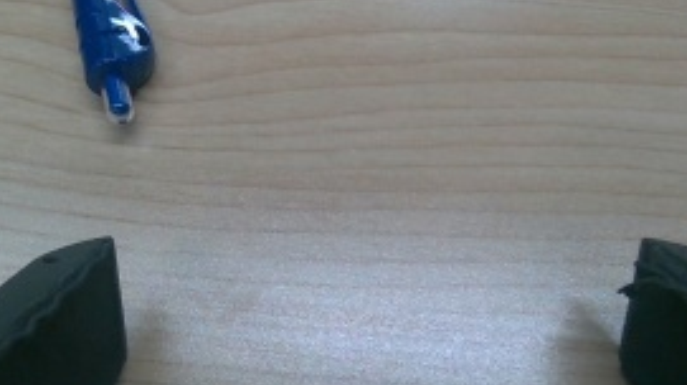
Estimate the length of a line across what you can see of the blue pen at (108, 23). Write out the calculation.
Physical size ~ 1.6 cm
Edge pixels: (76, 29), (143, 17)
Apparent size = sqrt((143 - 76)**2 + (29 - 17)**2) = 68 px
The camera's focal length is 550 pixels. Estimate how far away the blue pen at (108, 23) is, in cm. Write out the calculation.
Depth = focal length * physical size / apparent size = 550 * 1.6 / 68 = 12.9 cm
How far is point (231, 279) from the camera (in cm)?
10.7
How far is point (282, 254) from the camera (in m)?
0.11
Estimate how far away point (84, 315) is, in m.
0.07
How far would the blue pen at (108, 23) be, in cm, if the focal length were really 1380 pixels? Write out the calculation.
Depth = focal length * physical size / apparent size = 1380 * 1.6 / 68 = 32.5 cm
